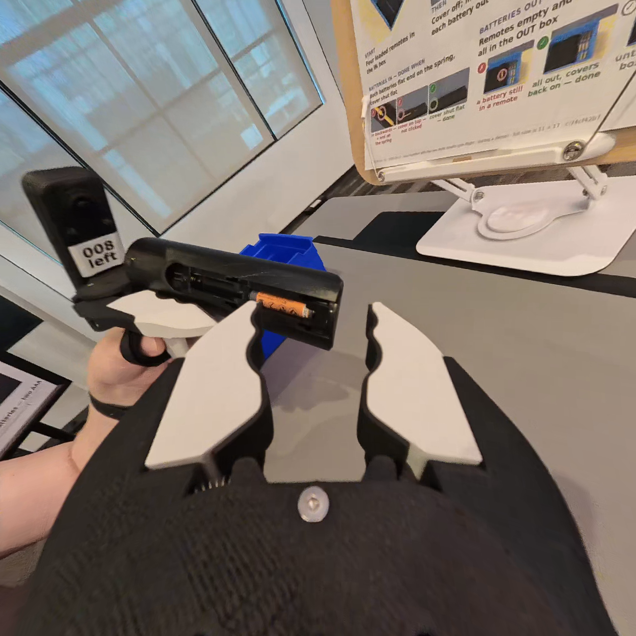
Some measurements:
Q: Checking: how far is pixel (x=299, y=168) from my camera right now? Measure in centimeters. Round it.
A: Approximately 294 cm.
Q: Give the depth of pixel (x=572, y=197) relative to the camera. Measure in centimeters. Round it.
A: Approximately 33 cm.
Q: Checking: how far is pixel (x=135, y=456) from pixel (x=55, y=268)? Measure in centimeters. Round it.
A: About 298 cm, straight-line.
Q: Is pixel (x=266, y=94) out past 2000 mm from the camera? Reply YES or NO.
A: YES.
